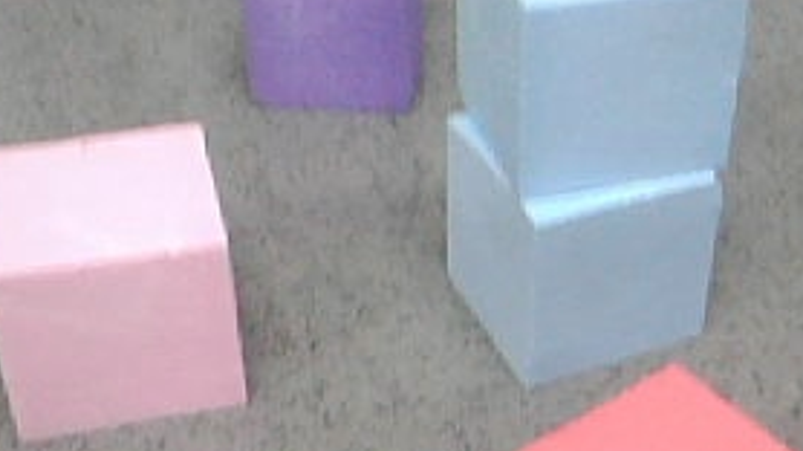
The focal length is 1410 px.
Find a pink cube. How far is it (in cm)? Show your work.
Pixel: (102, 241)
Opposite edges: (83, 136), (126, 419)
Apparent span = sqrt((126 - 83)^2 + (419 - 136)^2) = 286 px
True span: about 8.1 cm
Distance = focal length * true span / apparent span = 1410 * 8.1 / 286 = 39.9 cm
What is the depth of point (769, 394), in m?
0.413
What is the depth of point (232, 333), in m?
0.387
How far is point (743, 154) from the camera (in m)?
0.511
